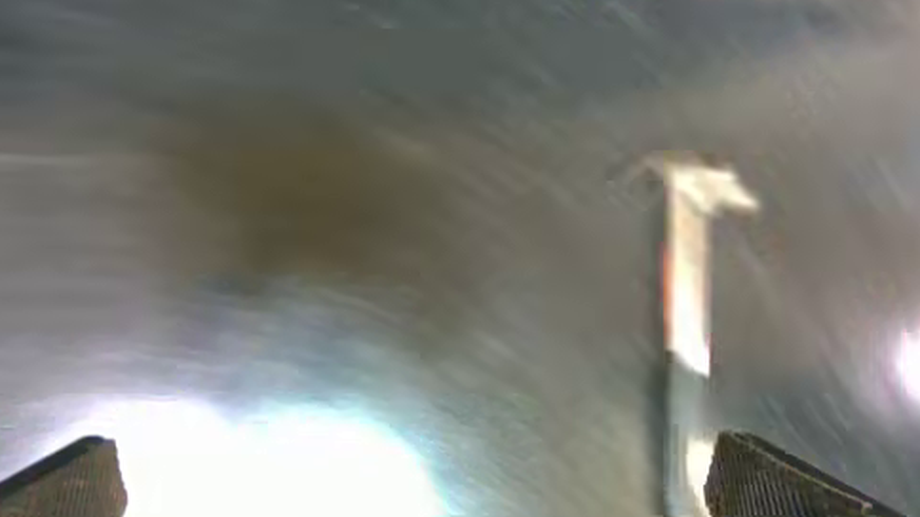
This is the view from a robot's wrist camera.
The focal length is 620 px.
Question: In image terms, is the hammer at (685, 335) left of the end effector?
Answer: no

Question: I need the approach-axis distance from the fingertips to the hammer at (685, 335). (in centimeters) Round it. Spell it out.
Answer: nineteen centimetres

